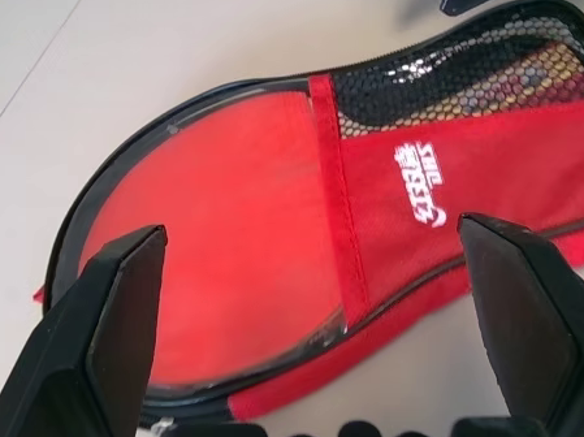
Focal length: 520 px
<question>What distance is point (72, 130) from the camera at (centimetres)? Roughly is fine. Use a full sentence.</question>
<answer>Along the camera's viewing axis, point (72, 130) is 37 cm out.</answer>
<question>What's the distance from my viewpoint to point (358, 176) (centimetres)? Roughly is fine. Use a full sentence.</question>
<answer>From where the picture was taken, point (358, 176) is about 23 cm away.</answer>
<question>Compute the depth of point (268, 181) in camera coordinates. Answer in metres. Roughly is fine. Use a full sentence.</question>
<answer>The camera sees point (268, 181) at a depth of 0.25 m.</answer>
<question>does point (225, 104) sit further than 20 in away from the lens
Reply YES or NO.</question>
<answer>NO.</answer>
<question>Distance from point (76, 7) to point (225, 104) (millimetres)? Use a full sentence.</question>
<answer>Going straight from point (225, 104) to point (76, 7) covers 288 mm.</answer>
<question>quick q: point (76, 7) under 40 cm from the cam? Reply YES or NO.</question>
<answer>NO.</answer>
